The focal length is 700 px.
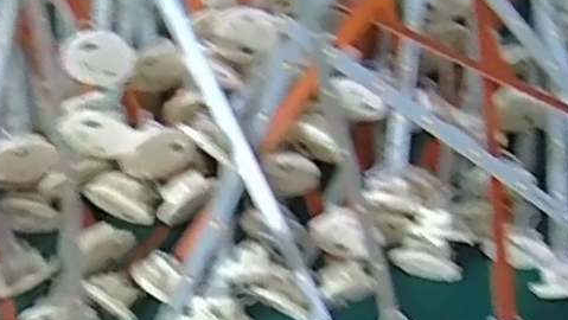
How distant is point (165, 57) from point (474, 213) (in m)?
0.21

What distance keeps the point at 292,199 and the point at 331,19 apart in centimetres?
11.5

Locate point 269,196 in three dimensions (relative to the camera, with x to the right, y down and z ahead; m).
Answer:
(-0.007, 0.020, 0.406)

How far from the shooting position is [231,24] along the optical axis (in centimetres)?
41.3

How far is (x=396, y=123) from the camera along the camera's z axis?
0.42 m

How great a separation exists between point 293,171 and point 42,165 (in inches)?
5.56

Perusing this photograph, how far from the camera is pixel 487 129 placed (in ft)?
1.36

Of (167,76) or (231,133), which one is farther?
(167,76)

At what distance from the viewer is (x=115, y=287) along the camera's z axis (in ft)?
1.37

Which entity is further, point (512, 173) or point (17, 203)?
point (17, 203)

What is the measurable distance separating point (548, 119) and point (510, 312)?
12.0 cm

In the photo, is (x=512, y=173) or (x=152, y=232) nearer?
(x=512, y=173)

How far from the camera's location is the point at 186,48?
40.8 centimetres

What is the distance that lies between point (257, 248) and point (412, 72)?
141 millimetres

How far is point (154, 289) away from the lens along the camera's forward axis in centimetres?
41.4

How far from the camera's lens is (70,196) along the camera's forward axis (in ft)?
1.37

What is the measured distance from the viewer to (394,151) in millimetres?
414

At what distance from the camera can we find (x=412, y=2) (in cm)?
46.3

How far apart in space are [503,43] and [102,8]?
26.3cm

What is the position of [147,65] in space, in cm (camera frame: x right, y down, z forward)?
(-8.5, -6.0, 45.2)

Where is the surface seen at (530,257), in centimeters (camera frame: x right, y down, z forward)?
(14.7, 5.8, 41.3)
